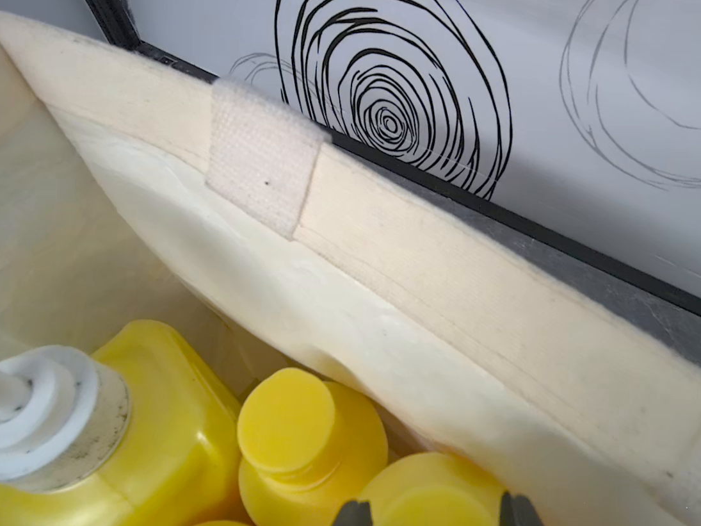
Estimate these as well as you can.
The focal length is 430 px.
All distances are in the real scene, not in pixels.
How long would a straight line from point (x=50, y=113) to point (x=22, y=172) be? Answer: 0.9 inches.
Estimate depth: point (x=511, y=209). Answer: 19.1 inches.
Camera-to-point (x=116, y=397) range? Answer: 5.8 inches.
Find the distance between point (x=523, y=72) and the camera. Answer: 14.8 inches.
Where along the depth axis is point (x=22, y=172), counting from the camera? Answer: 7.0 inches.
